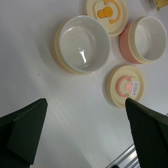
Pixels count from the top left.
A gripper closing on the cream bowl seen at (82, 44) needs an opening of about 115 millimeters.
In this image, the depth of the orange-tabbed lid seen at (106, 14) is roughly 316 millimeters.
